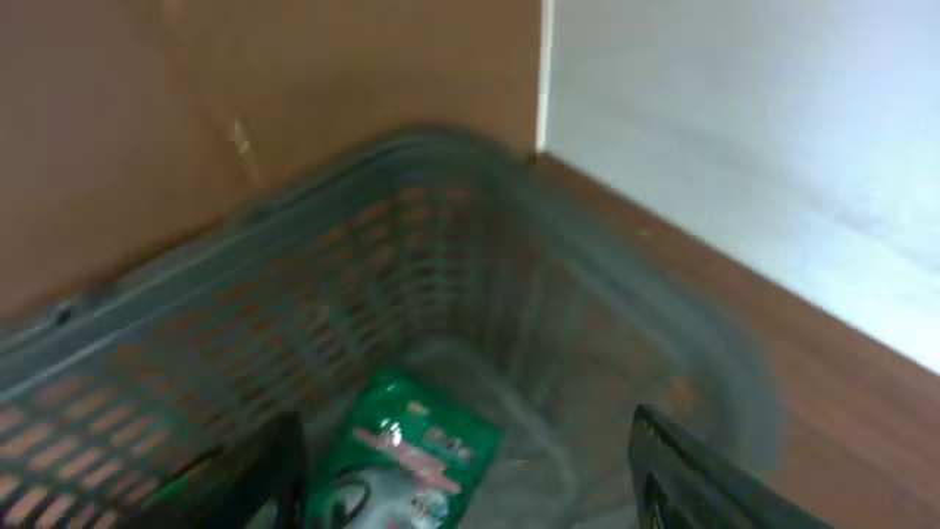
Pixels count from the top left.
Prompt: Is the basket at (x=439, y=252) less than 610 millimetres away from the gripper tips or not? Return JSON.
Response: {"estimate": true}

